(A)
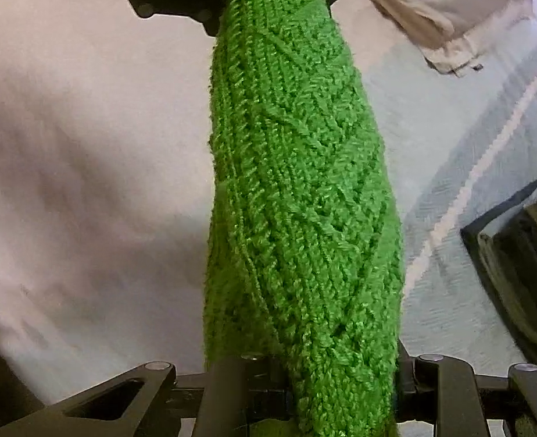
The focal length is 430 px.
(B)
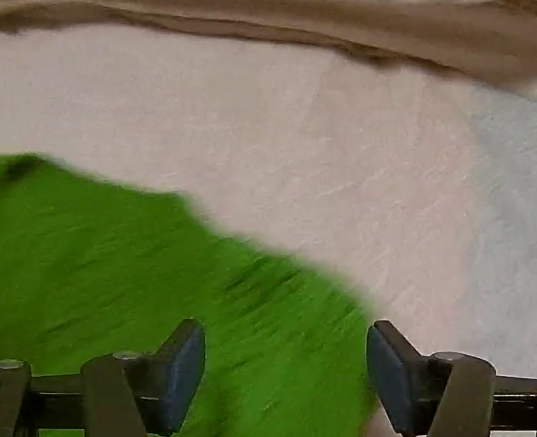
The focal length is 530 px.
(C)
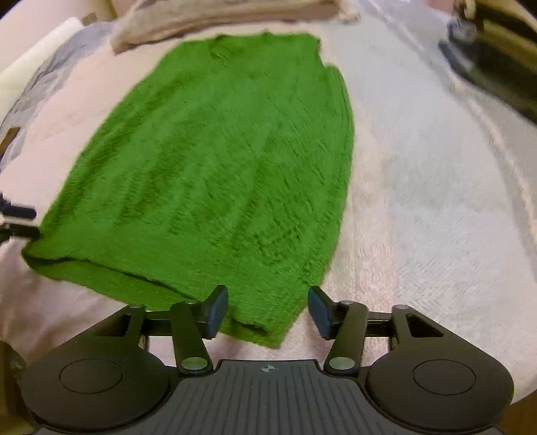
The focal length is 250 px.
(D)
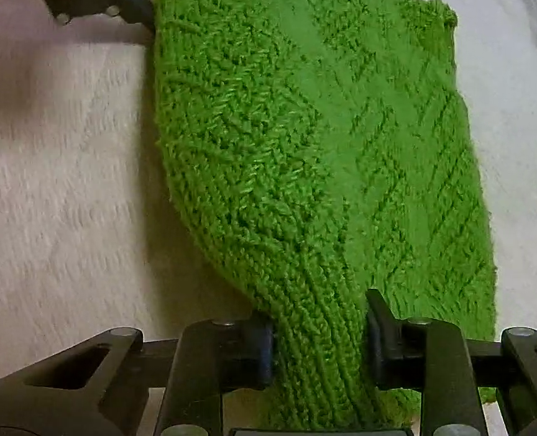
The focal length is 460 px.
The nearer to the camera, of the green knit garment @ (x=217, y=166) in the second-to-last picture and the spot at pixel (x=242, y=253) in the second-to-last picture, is the spot at pixel (x=242, y=253) in the second-to-last picture.
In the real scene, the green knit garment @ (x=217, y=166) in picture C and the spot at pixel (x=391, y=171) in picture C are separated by 0.180m, point to point.
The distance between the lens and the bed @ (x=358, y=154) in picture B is 0.249m.
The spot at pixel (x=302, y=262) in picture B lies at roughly 0.214m from the camera.
